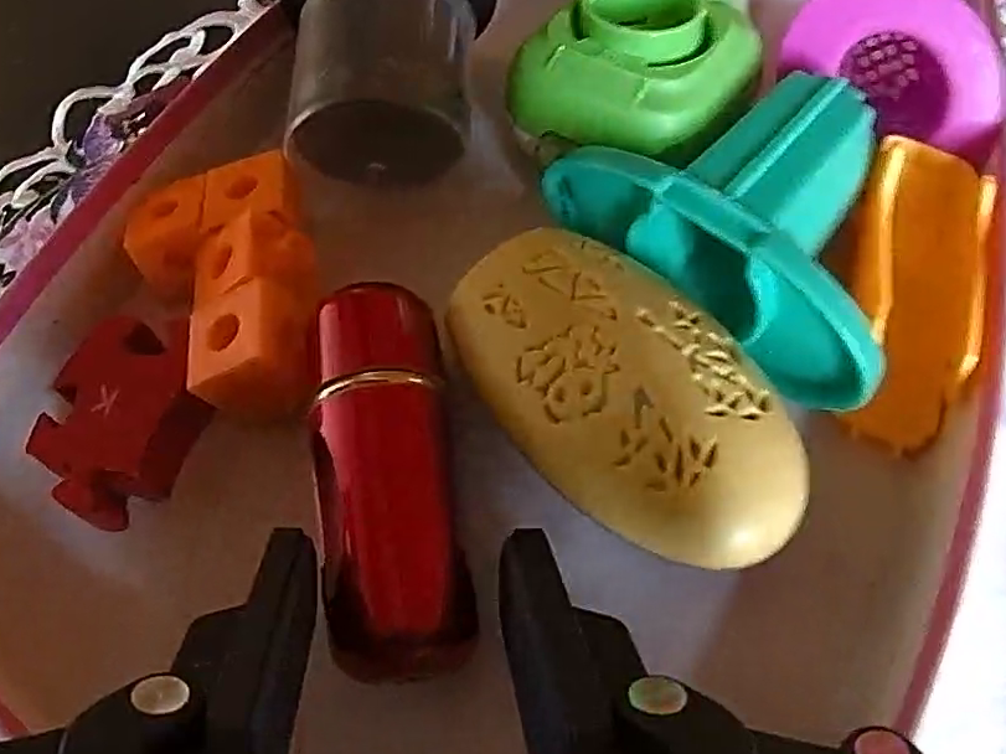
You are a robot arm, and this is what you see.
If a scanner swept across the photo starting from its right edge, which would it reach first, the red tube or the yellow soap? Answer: the yellow soap
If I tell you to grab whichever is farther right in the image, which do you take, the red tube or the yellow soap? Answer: the yellow soap
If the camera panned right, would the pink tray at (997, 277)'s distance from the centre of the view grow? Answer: no
